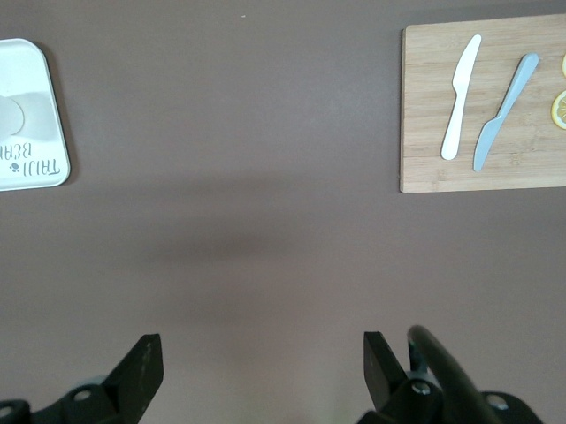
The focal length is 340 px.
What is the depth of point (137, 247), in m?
0.57
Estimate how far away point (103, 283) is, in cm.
59.1
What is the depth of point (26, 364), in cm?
63.3
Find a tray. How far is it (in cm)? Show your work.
Pixel: (36, 169)
Edges: (35, 45), (35, 187)
Size in pixels = 187 − 45 = 142 px
Real size ≈ 21.8 cm
Depth = focal length × real size ÷ size in pixels = 340 × 21.8 ÷ 142 = 52.2 cm
